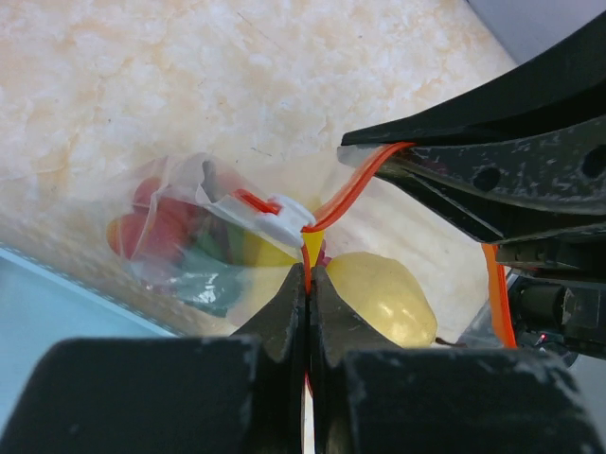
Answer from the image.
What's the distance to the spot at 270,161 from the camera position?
The depth is 41.9 cm.
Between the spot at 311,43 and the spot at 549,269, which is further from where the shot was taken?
The more distant is the spot at 311,43.
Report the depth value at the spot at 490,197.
It's 10.7 cm away.
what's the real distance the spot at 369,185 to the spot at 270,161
About 12.3 cm apart.
